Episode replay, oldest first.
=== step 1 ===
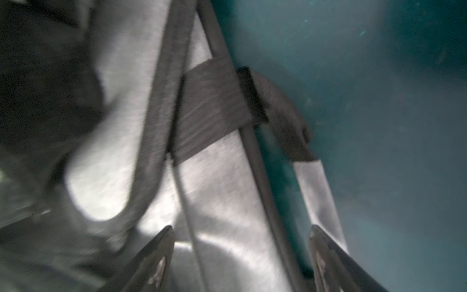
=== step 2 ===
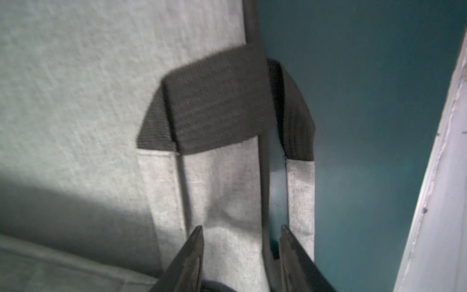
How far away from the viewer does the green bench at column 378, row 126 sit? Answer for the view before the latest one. About 9.7 centimeters from the camera.
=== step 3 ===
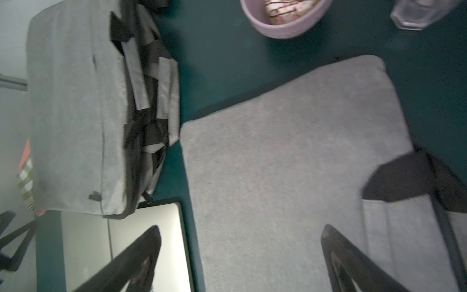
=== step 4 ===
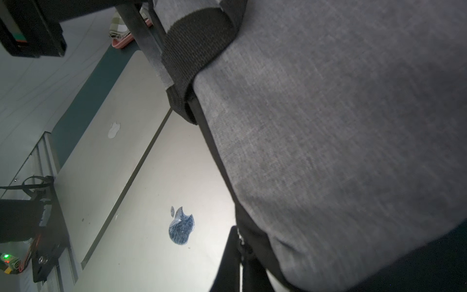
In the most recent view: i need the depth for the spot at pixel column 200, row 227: Around 16.5 centimeters.
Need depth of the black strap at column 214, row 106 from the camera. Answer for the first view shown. About 8.4 centimeters from the camera.
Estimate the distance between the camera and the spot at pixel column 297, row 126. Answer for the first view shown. About 9.5 centimeters.
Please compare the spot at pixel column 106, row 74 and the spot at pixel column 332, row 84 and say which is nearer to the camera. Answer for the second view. The spot at pixel column 106, row 74 is nearer.
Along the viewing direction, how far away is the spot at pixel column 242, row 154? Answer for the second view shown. 10.4 centimeters or so.
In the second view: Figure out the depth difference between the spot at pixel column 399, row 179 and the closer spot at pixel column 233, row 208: Roughly 2.3 centimeters farther from the camera.
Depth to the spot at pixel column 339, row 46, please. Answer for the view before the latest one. I'd estimate 22.8 centimeters.
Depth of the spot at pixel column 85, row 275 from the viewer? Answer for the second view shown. It's roughly 9.7 centimeters from the lens.
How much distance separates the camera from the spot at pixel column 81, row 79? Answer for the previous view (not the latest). 29.9 centimeters.
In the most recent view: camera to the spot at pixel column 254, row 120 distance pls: Close to 7.3 centimeters.
